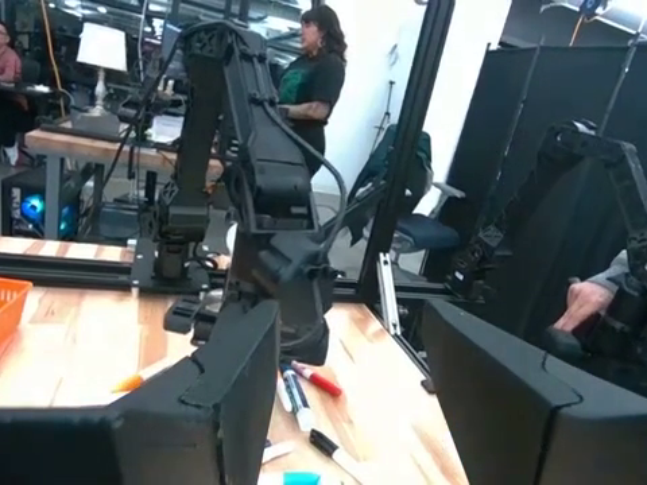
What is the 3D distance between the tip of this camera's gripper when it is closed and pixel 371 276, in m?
0.718

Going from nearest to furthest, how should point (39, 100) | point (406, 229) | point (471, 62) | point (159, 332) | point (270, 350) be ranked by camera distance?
point (270, 350) → point (159, 332) → point (406, 229) → point (471, 62) → point (39, 100)

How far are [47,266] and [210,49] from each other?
17.17 inches

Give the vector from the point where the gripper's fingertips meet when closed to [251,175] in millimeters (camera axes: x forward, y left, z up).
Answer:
(303, 76, 83)

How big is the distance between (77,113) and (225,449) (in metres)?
2.467

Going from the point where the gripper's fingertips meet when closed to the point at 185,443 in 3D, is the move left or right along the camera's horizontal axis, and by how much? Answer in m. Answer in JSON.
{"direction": "left", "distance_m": 0.023}

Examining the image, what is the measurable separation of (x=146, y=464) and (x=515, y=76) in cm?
300.5

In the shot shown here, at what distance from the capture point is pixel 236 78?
0.483 metres

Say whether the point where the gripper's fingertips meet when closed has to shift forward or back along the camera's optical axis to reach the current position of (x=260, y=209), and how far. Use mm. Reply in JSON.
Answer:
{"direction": "forward", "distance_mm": 299}

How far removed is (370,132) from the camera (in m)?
4.671

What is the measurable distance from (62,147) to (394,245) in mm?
1802

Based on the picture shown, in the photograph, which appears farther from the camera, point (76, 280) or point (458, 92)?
point (458, 92)

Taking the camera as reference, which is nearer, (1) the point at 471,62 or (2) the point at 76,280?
(2) the point at 76,280

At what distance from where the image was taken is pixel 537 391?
63 millimetres

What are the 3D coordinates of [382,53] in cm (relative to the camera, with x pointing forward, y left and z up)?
(437.5, -58.4, 189.1)

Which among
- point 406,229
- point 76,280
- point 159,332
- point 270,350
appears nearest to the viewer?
point 270,350

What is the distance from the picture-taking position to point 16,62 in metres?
3.356

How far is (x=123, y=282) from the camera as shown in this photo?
2.252 feet

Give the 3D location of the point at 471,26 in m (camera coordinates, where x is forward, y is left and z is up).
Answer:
(3.256, -1.096, 1.607)

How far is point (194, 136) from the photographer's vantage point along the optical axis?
601 mm

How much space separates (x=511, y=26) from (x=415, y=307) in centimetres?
379.5

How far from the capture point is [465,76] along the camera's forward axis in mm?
3107

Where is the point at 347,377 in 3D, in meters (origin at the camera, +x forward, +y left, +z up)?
(0.598, -0.032, -0.186)

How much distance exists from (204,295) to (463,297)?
53.2 centimetres

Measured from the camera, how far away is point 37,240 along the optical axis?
785 mm

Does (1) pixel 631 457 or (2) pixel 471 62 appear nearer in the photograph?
(1) pixel 631 457

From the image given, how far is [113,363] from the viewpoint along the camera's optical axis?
520 mm
